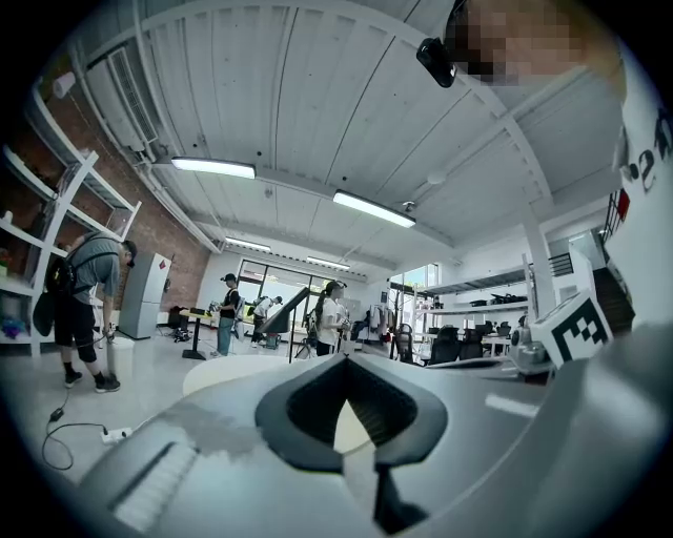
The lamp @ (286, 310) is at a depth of 64.6 centimeters.
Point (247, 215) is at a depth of 280.0 centimeters.
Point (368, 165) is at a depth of 152.0 centimeters.
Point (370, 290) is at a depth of 532.6 centimeters.
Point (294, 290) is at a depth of 462.1 centimeters.
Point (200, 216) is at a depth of 279.1 centimeters.
